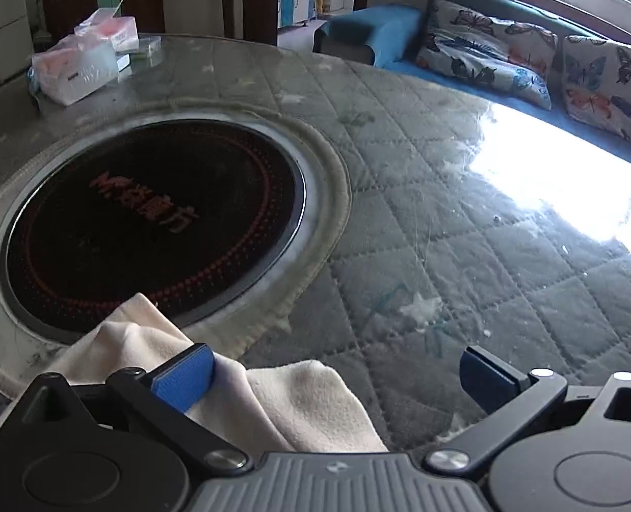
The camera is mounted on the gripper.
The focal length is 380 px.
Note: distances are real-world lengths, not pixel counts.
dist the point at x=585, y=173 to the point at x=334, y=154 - 24.8 cm
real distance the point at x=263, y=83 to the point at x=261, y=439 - 37.0 cm
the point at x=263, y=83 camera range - 38.6 cm
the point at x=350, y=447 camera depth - 13.4 cm
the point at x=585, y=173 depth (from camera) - 29.5 cm
